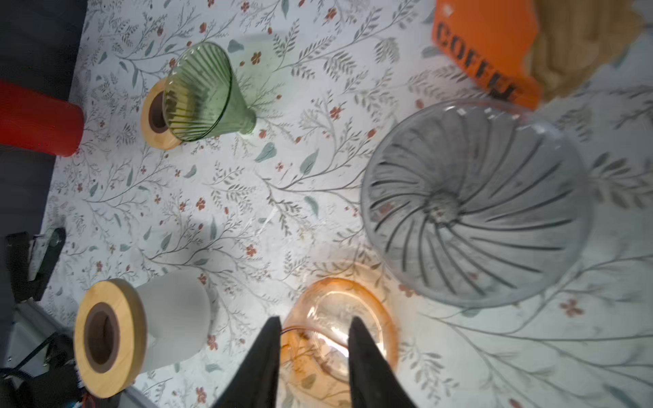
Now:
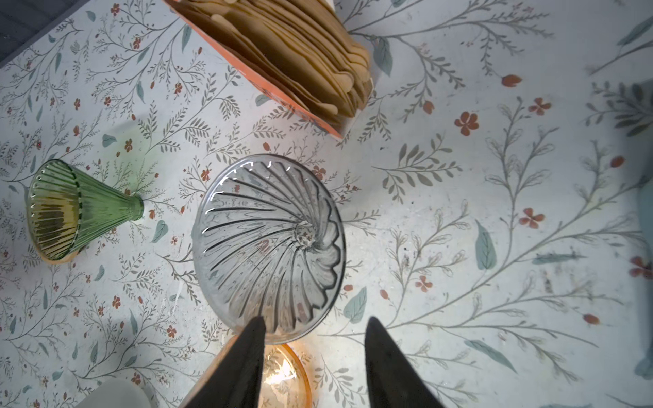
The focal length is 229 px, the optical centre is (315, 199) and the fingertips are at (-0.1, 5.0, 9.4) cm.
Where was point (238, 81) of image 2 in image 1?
[407, 24]
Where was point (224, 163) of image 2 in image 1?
[361, 107]
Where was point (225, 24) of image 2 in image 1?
out of view
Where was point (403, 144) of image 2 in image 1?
[605, 152]
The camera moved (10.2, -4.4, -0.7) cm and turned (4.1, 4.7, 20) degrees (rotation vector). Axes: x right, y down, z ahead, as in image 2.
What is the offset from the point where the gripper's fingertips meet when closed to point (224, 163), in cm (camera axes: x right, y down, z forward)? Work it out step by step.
In image 1: (361, 107)
Lens distortion: small
With the camera's turn undone = (361, 107) rotated by (-4.1, -4.7, -20) degrees = (311, 119)
Disparity in x = 311 - 224 = 87 px
Pixels from centre = 311 - 315 = -4 px
Depth = (focal length * move right - pixels from centre * move ahead) / disparity = (229 * 10.2 - (-4) * (-0.7)) / 87 = (2335.8 - 2.8) / 87 = 2333 / 87 = 26.8 cm
Right of the camera ~ -10.7 cm
Down from the camera ~ -3.9 cm
Offset = (right, down, depth) - fingertips = (-10.7, -3.9, 26.8) - (-0.1, 5.0, 9.4) = (-10.6, -8.9, 17.4) cm
Between the fingers? no
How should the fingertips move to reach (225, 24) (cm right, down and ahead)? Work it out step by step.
In image 1: out of view, so can't triangulate
Estimated depth ~ 13.5 cm
Right of the camera ~ -5.3 cm
Down from the camera ~ -9.7 cm
Offset = (right, down, depth) - fingertips = (-5.3, -9.7, 13.5) - (-0.1, 5.0, 9.4) = (-5.2, -14.7, 4.1) cm
Between the fingers? no
